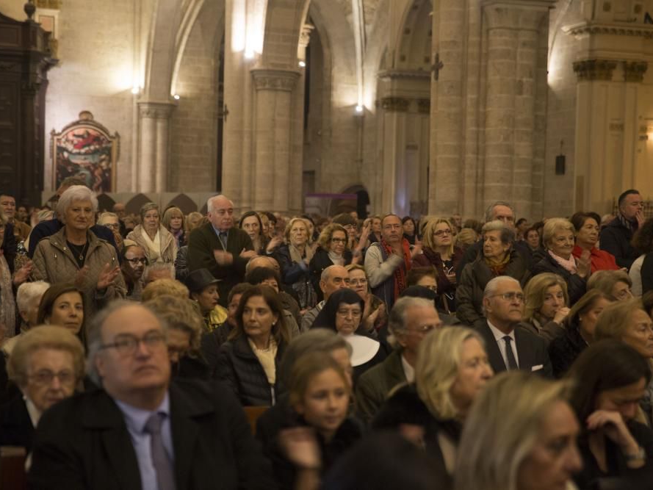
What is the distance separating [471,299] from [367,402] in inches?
120

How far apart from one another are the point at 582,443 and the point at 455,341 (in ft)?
2.31

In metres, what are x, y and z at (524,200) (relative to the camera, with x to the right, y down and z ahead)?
(2.80, -0.64, 14.92)

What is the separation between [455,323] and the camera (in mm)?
6811

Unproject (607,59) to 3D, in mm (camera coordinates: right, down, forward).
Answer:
(5701, -3776, 21389)

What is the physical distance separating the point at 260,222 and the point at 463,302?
4258 mm

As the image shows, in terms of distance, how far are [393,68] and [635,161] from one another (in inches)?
269

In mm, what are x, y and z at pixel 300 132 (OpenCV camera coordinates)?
(-578, -2527, 23655)

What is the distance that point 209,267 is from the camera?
29.9 ft

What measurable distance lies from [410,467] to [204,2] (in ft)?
105

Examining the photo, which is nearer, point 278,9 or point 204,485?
point 204,485

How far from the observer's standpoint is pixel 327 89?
107 feet

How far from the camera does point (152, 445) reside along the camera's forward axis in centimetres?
352

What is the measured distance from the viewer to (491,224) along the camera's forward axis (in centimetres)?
861

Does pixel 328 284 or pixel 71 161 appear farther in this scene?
pixel 71 161

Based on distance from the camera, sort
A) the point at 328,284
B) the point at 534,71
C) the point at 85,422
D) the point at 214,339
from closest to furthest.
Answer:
the point at 85,422 < the point at 214,339 < the point at 328,284 < the point at 534,71

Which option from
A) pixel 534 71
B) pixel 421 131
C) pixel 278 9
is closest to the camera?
pixel 534 71

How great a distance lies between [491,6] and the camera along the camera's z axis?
1459 centimetres

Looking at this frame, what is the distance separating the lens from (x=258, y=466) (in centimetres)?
369

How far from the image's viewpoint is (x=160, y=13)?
3105 cm

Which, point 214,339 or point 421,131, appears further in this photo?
point 421,131

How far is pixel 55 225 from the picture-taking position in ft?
24.8

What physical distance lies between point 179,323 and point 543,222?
6.71m
